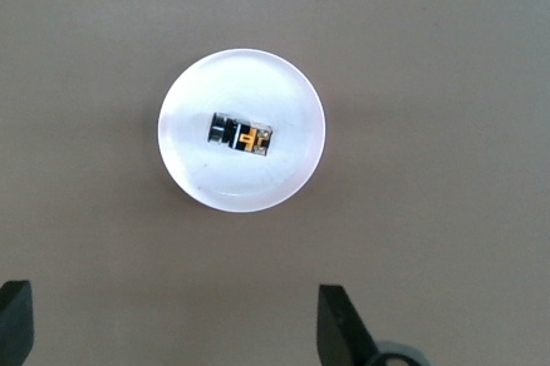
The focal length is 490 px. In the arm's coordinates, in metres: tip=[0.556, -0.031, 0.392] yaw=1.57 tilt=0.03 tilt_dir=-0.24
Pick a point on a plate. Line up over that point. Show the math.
Plate: at (240, 118)
Where the gripper would land: (201, 121)
Gap right in the image ≈ 0.044 m
Gap up in the image ≈ 0.003 m
Image right, in the arm's axes = (cos(yaw), sin(yaw)) = (cos(1.57), sin(1.57)) = (0.001, 1.000)
Image up, in the arm's axes = (-sin(yaw), cos(yaw)) = (-1.000, 0.001)
Move = gap right · image right + gap up · image up = 0.044 · (0.001, 1.000) + 0.003 · (-1.000, 0.001) = (-0.003, 0.044) m
Target = tip + move = (0.556, -0.031) + (-0.003, 0.044) = (0.553, 0.013) m
Length of the move = √((-0.003)² + 0.044²) = 0.044 m
Already lined up (within 0.02 m)? 0.044 ≥ 0.02, so no
